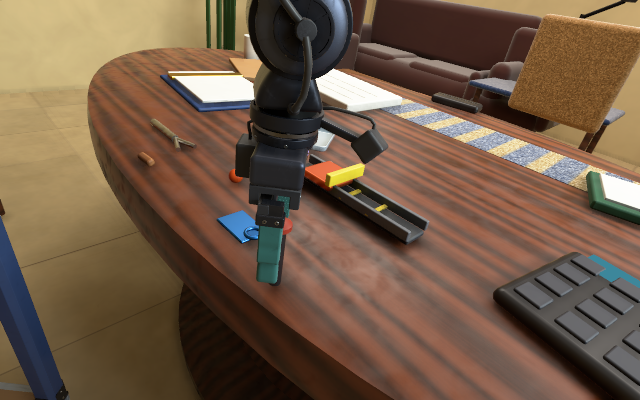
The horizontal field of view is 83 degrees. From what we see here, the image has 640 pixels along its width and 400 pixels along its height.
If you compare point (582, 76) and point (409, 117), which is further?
point (582, 76)

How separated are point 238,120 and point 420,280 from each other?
63.9 cm

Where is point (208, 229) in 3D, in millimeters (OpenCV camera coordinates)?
(-165, 44, 539)

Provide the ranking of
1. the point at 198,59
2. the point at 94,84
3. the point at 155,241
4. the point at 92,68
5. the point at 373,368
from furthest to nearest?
the point at 92,68, the point at 198,59, the point at 94,84, the point at 155,241, the point at 373,368

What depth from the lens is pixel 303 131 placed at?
321 mm

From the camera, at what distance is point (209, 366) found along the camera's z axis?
1.16 metres

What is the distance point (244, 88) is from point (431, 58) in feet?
11.69

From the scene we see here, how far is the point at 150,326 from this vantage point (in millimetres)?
1300

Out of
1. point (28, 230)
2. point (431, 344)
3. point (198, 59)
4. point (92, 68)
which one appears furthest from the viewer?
point (92, 68)

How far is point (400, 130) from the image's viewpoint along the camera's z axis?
104.9 centimetres

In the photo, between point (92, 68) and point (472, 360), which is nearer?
point (472, 360)

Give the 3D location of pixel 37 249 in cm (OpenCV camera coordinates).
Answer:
(-120.1, 21.0, 154.4)

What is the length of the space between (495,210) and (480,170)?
0.19 metres

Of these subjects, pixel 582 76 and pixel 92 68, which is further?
pixel 92 68

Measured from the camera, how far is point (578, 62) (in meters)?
1.83

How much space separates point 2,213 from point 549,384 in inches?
83.86

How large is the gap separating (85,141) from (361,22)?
2932 millimetres

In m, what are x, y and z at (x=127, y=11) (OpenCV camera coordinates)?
(-1.746, -1.709, 3.293)

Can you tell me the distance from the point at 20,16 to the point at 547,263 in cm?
382.7

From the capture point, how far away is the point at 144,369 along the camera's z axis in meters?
1.16

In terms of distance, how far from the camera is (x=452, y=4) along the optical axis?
12.409 ft

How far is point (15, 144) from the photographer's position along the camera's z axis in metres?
2.28

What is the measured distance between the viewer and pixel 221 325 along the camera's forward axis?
129.3cm
